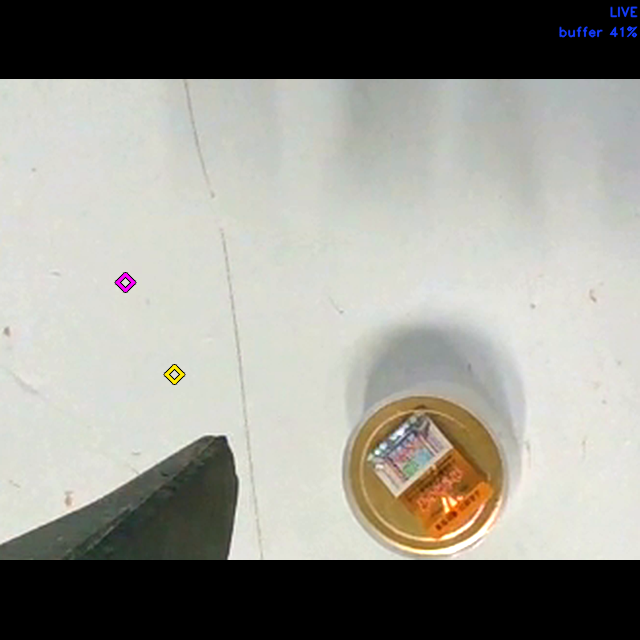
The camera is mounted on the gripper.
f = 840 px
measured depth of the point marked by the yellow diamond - 22.6 cm
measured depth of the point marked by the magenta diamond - 23.1 cm
